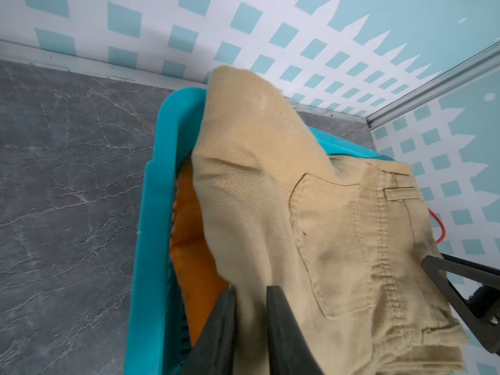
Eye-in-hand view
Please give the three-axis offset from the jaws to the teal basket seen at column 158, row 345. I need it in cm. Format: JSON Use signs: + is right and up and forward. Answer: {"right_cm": -4.4, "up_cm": -2.5, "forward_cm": -0.4}
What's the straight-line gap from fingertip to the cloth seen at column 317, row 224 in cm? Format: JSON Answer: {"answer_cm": 11.4}
